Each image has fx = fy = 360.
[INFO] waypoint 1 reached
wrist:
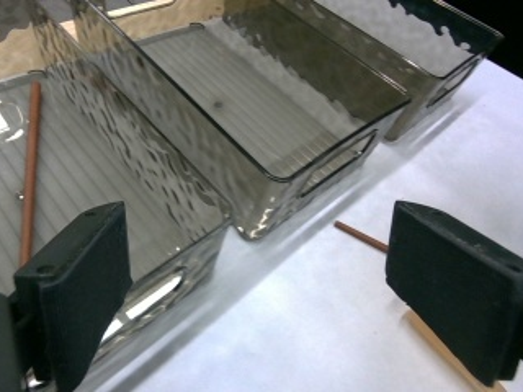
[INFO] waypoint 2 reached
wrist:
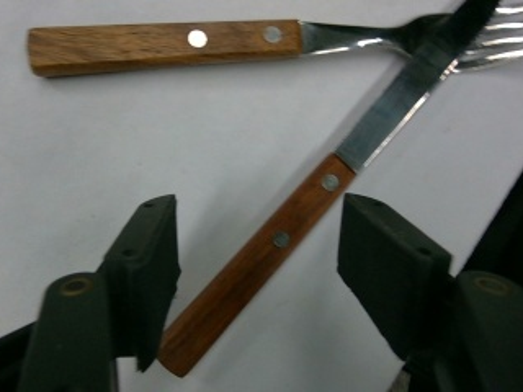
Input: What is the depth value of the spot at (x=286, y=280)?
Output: I'd say 0.139 m.
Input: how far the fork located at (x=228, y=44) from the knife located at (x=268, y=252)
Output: Straight line: 0.078 m.
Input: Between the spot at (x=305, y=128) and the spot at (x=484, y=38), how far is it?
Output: approx 0.083 m
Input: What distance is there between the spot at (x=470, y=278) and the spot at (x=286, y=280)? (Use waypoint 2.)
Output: About 0.077 m.
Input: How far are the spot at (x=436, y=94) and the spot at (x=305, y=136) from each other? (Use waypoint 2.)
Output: Somewhere around 0.057 m.
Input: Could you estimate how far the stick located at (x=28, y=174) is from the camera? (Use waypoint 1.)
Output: The camera is 0.243 m from the stick located at (x=28, y=174).
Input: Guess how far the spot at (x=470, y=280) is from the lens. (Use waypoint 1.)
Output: Approximately 0.075 m.
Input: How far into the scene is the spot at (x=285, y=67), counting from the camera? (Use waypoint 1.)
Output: Its depth is about 0.359 m.
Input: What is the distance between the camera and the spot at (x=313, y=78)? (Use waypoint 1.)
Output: It's roughly 0.340 m from the lens.
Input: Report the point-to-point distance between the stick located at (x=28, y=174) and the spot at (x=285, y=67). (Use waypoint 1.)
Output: ~0.251 m
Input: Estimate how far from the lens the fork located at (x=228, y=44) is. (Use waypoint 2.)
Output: 0.127 m from the camera.
